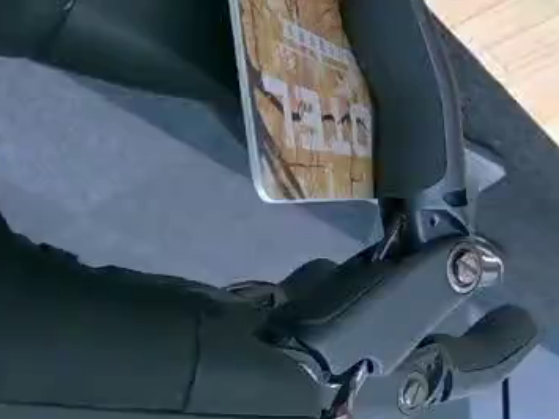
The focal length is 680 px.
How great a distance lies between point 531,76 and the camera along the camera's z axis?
0.25 m

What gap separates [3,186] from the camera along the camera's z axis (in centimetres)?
190.9

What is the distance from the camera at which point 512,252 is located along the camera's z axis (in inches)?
72.05

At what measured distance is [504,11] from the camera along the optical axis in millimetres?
225
